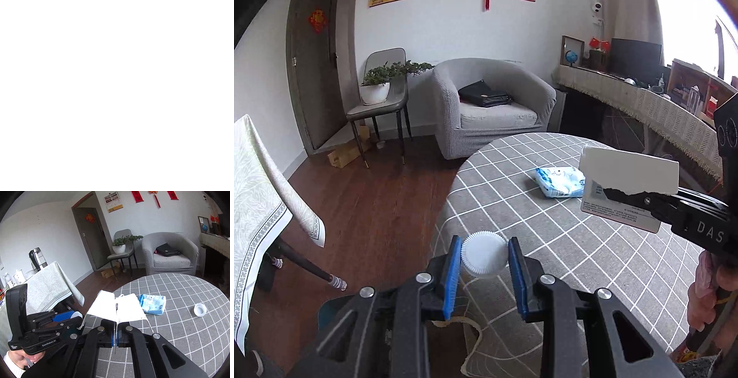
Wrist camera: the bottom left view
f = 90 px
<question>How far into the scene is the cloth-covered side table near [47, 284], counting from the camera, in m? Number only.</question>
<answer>0.491</answer>
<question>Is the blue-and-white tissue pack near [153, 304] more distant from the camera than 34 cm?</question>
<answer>no</answer>
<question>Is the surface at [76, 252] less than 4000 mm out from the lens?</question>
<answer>yes</answer>
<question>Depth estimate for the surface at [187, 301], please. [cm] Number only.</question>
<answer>18.6</answer>
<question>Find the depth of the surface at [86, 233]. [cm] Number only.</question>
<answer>201.4</answer>
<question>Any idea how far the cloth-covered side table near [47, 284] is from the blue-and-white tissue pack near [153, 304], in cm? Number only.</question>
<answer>64.3</answer>
